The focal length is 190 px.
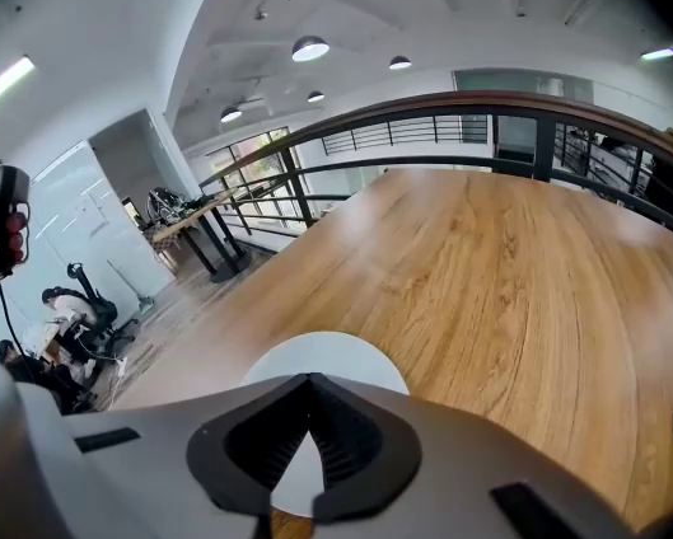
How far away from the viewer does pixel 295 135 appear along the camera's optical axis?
948 mm

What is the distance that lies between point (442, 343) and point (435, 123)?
19.616 feet

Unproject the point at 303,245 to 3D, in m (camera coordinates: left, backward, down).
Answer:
(0.061, -0.356, -0.045)

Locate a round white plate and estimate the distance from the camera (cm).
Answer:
(330, 355), 17.3 cm

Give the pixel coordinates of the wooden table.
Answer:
[515, 281]

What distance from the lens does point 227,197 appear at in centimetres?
143.1

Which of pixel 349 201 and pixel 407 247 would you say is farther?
pixel 349 201

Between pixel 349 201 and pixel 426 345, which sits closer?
pixel 426 345

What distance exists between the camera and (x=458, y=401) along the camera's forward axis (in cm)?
12.1

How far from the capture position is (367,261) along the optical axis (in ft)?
0.908

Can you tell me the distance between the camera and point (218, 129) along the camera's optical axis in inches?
152.39

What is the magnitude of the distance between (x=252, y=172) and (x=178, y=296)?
16.678ft

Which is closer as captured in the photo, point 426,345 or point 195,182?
point 426,345

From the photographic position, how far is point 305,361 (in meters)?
0.173

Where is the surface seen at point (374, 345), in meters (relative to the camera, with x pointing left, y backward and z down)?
(-0.038, -0.177, 0.072)

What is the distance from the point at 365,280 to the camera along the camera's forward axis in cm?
24.8

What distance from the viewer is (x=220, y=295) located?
1.607m

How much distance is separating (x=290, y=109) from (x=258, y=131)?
3.635 feet

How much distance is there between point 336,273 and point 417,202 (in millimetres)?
252
